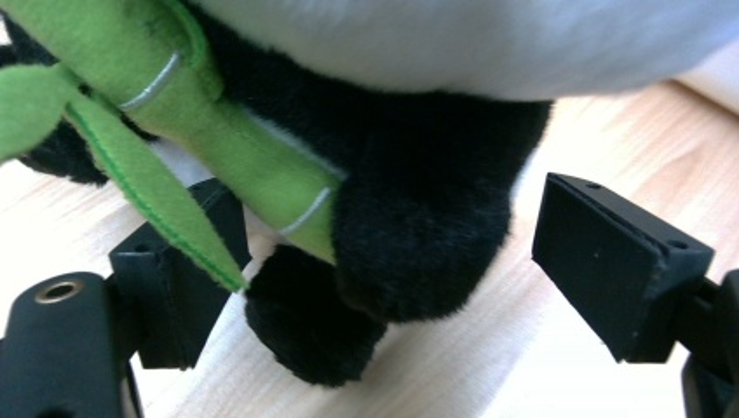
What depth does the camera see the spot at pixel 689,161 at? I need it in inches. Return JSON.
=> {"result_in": 7.3}
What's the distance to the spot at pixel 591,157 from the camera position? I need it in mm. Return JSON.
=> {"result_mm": 185}
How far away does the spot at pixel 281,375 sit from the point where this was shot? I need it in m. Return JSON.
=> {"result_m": 0.141}
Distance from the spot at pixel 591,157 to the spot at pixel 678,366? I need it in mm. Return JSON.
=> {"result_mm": 96}
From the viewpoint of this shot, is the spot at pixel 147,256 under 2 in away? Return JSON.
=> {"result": false}
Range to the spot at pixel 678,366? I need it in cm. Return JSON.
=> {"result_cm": 14.2}
